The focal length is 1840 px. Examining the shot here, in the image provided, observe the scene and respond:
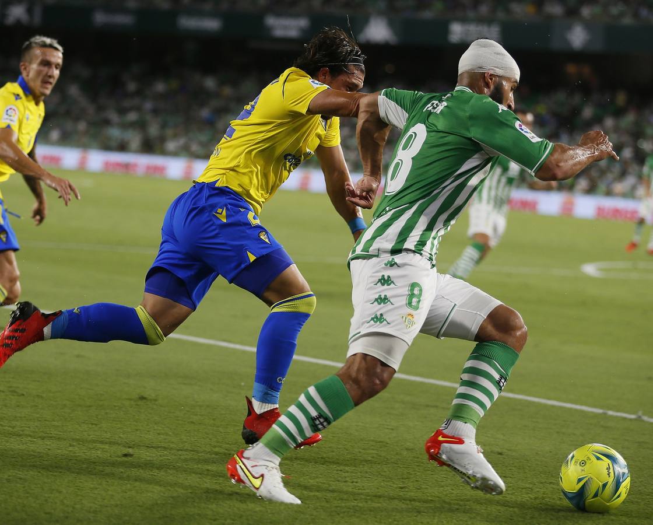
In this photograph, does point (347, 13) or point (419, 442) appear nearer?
point (419, 442)

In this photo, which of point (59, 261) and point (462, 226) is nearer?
point (59, 261)

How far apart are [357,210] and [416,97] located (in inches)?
95.6

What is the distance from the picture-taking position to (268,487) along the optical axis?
770 cm

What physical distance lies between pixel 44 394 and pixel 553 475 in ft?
11.1

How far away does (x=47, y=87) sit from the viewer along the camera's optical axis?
575 inches

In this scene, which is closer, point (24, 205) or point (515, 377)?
point (515, 377)

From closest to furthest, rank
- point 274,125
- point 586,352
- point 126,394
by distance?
point 274,125
point 126,394
point 586,352

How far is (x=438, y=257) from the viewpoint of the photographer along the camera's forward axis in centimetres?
3009

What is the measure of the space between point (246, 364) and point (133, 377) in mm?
1526

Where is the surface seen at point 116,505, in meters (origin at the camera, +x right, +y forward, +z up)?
(-0.86, 7.51, -0.99)

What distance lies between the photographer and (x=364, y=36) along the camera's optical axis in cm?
7094

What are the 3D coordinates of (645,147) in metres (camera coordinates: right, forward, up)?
(11.35, 65.25, 4.07)

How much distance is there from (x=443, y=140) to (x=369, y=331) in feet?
3.01

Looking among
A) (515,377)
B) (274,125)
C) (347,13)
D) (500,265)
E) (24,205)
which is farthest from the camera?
(347,13)

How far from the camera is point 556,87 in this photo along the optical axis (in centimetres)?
7450

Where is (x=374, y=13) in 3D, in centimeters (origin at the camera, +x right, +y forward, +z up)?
(186, 7194, 977)

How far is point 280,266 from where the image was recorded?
938 centimetres

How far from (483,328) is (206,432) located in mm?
2077

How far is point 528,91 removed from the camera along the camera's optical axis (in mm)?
75062

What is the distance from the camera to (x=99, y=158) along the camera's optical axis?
223ft

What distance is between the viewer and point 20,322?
9.87 meters

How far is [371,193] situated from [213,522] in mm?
2061
